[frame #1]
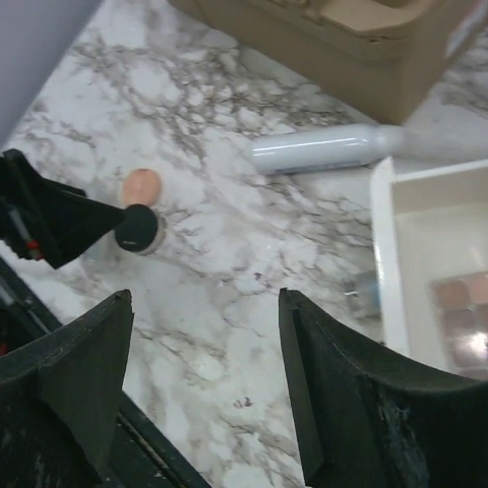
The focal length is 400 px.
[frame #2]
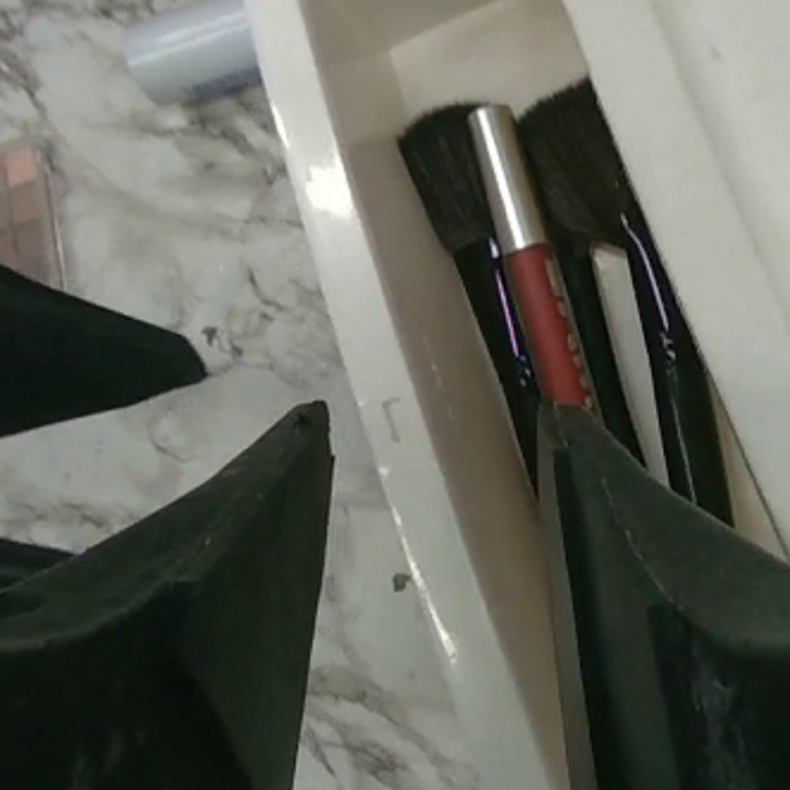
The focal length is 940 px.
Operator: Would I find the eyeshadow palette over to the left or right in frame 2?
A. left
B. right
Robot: A
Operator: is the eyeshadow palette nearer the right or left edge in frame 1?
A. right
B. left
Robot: A
